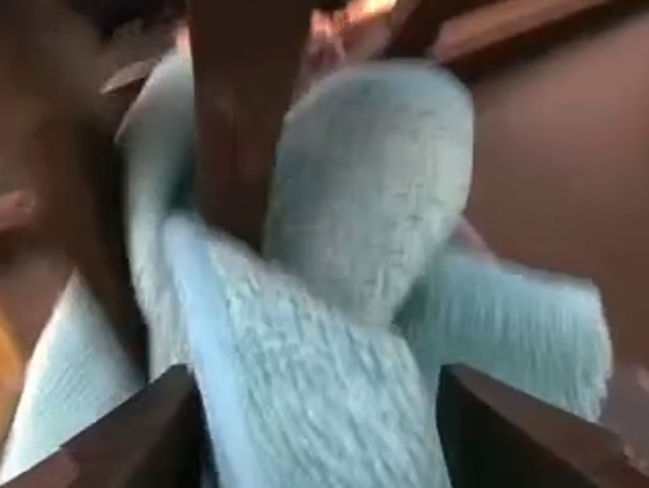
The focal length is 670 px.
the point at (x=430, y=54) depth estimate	15.1 inches.
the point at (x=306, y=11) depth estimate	3.7 inches.
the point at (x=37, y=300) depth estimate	12.5 inches.
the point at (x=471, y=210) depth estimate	12.7 inches.
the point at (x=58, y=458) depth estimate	2.7 inches.
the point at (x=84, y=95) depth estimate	4.3 inches.
